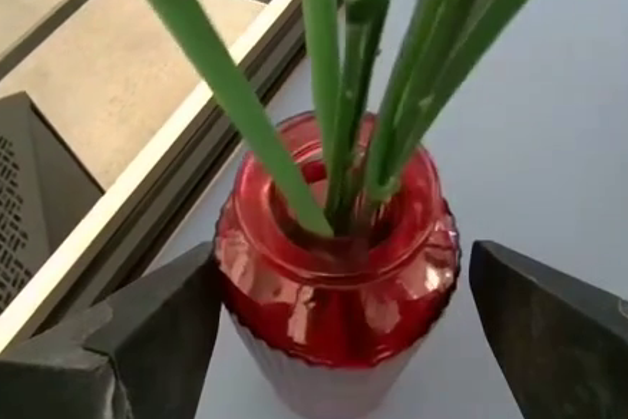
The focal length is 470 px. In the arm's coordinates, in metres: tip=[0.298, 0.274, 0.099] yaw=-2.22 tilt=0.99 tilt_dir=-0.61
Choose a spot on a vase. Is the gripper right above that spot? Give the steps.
Vase: pixel (336, 271)
Spot straight below the gripper: (347, 264)
Gap right in the image ~ -0.003 m
Gap up in the image ~ -0.014 m
Image right, in the arm's axes = (cos(yaw), sin(yaw)) = (cos(-2.22), sin(-2.22)) = (-0.605, -0.797)
Image up, in the arm's axes = (-sin(yaw), cos(yaw)) = (0.797, -0.605)
Move = gap right * image right + gap up * image up = -0.003 * (-0.605, -0.797) + (-0.014) * (0.797, -0.605) = (-0.009, 0.011) m
Target = tip + move = (0.298, 0.274) + (-0.009, 0.011) = (0.289, 0.285) m
Distance to move = sqrt((-0.009)**2 + 0.011**2) = 0.014 m
Lined up (within 0.02 m)? 0.014 < 0.02, so yes
